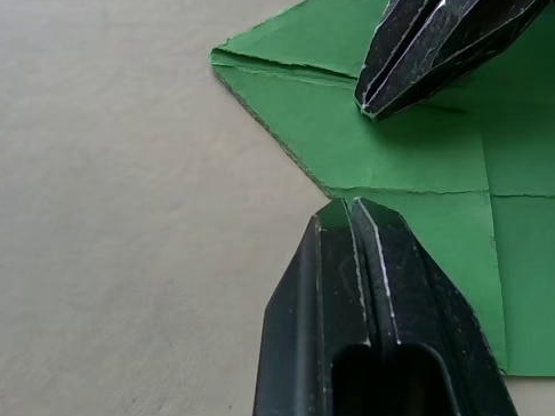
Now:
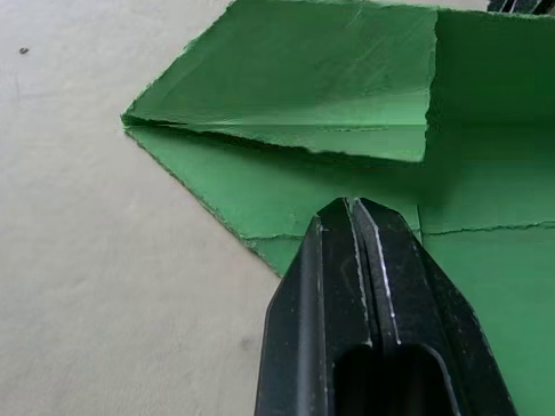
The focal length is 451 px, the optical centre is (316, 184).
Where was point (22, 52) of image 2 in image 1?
out of view
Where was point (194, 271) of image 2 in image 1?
[279, 209]
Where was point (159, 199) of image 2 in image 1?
[245, 138]
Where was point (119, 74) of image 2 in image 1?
[204, 13]
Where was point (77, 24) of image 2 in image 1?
out of view
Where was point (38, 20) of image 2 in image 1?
out of view
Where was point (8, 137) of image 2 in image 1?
[99, 63]
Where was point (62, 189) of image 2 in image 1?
[153, 119]
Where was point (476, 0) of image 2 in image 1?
out of view
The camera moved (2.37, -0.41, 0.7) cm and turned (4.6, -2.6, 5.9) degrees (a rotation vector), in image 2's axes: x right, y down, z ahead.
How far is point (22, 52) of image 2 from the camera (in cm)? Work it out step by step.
Match in image 1: out of view, so can't triangulate
Estimated depth ≈ 12.0 cm
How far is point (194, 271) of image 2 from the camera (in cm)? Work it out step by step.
Match in image 1: (279, 209)
Lens distortion: small
Without the rotation = (279, 209) rotated by (-4.6, 2.6, -5.9) degrees = (304, 248)
Shift in x = 304 - 194 = 110 px
Pixels from centre = 304 - 316 = -12 px
Depth = (focal length × move right - pixels from centre × move ahead) / shift = (451 × 2.37 - (-12) × 0.7) / 110 = (1068.87 - (-8.4)) / 110 = 1077.27 / 110 = 9.8 cm
